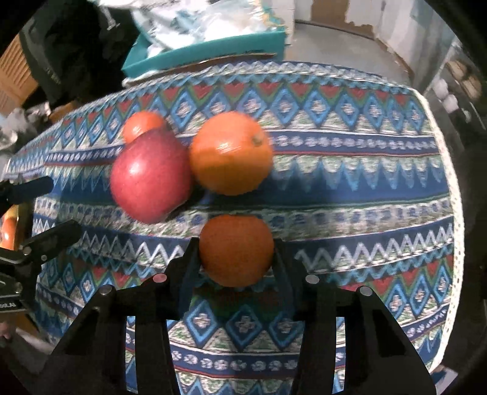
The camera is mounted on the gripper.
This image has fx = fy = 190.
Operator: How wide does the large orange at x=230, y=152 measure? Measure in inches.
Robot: Just about 2.3 in.
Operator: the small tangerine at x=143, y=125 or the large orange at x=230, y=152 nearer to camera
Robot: The large orange is the nearer one.
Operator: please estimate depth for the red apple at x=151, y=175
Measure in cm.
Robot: Around 11.1 cm.
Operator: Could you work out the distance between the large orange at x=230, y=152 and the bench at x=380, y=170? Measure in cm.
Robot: Looks like 15.0 cm.
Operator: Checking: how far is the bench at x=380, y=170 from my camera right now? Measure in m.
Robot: It's 0.144 m away.
